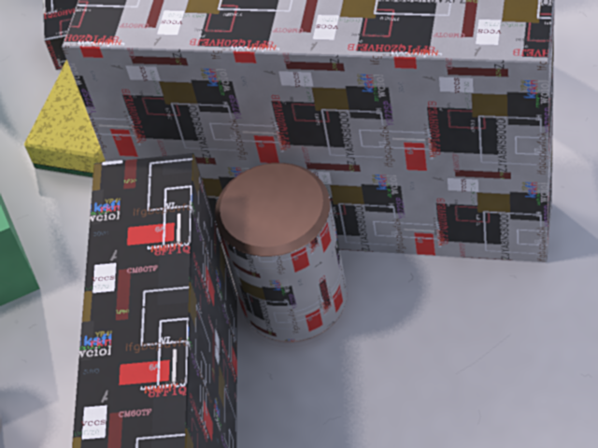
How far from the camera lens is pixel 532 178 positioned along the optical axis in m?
0.919

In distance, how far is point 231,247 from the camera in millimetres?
907

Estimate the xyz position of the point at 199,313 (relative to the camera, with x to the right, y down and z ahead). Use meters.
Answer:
(-0.058, 0.052, 0.844)

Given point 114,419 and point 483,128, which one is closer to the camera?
point 114,419

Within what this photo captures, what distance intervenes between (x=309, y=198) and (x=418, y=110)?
9.0 centimetres

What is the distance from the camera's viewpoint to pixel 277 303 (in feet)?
3.081

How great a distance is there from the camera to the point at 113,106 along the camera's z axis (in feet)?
3.054

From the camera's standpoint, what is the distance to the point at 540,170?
911 millimetres

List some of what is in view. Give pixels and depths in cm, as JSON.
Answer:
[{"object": "box", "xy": [342, 107], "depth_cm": 89.4}]

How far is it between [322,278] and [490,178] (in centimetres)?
12.5

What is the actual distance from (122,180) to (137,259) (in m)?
0.061

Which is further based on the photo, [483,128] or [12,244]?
[12,244]

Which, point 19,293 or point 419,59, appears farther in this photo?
point 19,293

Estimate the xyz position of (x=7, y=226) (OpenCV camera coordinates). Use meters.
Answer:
(-0.197, 0.002, 0.977)

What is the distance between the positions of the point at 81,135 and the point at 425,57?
0.334 metres

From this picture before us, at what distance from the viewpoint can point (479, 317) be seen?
97.3 cm

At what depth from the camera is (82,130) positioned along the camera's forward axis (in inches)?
42.59

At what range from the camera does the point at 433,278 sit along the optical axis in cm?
99.7
